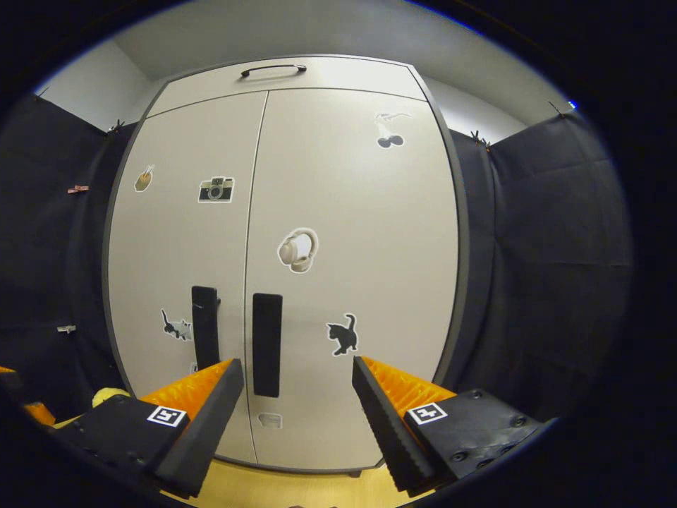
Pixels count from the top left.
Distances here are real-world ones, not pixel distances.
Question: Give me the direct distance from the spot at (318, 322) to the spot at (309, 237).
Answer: 10.9 cm

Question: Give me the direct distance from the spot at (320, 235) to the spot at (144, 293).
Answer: 26.7 cm

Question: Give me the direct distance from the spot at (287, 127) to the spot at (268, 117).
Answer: 3.7 cm

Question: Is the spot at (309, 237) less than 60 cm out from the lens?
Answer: Yes

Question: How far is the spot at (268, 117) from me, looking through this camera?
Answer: 24.7 cm

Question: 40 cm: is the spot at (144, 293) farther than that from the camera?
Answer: No

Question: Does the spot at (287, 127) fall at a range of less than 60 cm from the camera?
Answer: Yes

